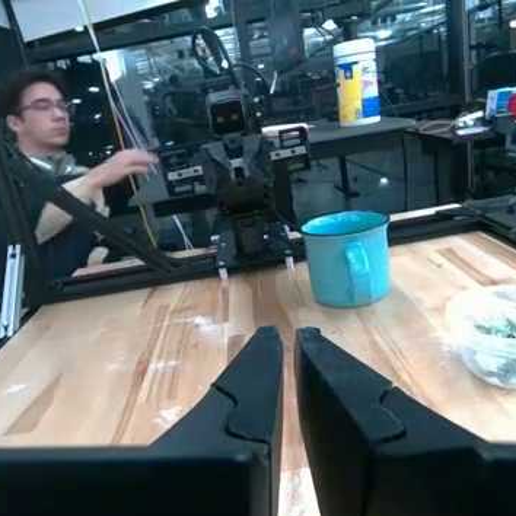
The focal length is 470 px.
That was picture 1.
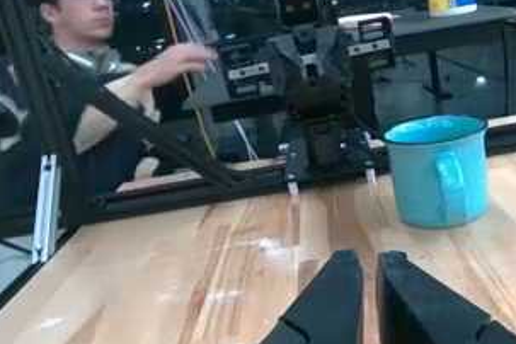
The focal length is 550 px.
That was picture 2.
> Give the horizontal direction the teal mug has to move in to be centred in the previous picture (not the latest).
left
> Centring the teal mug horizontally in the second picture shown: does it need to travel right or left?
left
